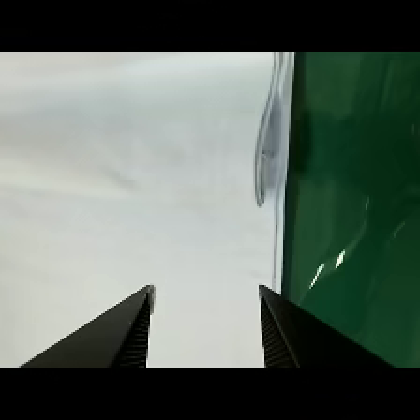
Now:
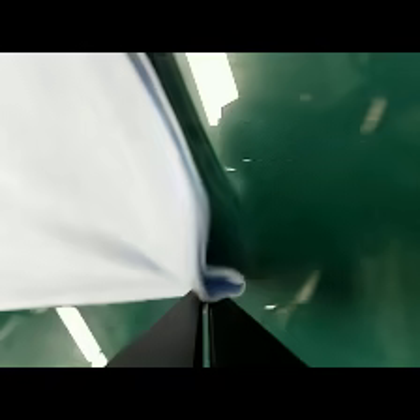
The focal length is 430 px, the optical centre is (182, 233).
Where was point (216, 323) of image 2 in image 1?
on the gripper
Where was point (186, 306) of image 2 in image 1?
on the gripper
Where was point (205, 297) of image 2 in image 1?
on the gripper
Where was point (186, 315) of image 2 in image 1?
on the gripper
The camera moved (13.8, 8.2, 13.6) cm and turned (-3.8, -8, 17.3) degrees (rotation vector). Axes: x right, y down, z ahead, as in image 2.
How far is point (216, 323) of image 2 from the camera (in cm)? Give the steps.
In image 1: it moves with the camera, so can't triangulate
Depth by eye ≈ 13.0 cm
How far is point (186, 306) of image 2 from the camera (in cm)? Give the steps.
In image 1: it moves with the camera, so can't triangulate
Depth by eye ≈ 14.3 cm
